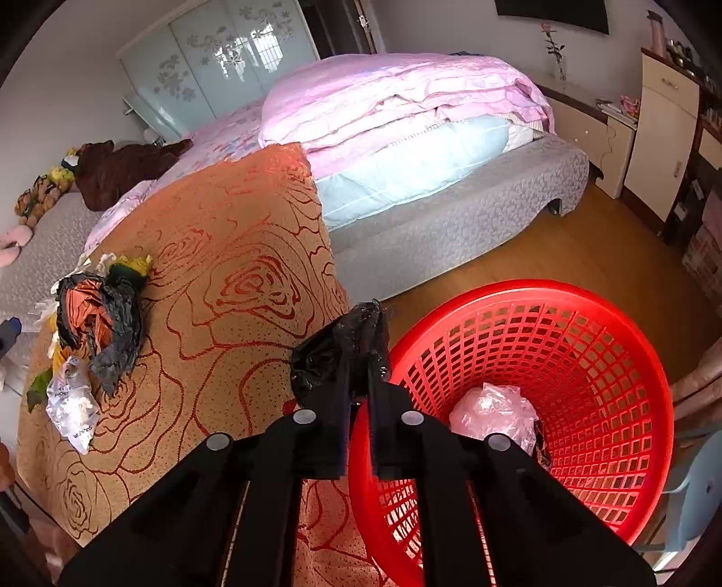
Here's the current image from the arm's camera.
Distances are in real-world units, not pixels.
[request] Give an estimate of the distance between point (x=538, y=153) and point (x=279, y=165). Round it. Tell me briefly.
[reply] Just about 0.82 meters.
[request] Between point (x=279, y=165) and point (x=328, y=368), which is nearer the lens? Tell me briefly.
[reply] The closer one is point (x=328, y=368).
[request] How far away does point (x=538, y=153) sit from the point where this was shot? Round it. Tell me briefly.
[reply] 0.65 meters, roughly.
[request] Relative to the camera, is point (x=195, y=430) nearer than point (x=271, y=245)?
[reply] Yes
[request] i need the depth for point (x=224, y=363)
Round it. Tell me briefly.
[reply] Roughly 0.12 meters from the viewpoint.
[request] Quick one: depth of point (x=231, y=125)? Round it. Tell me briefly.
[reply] Point (x=231, y=125) sits about 1.23 meters away.
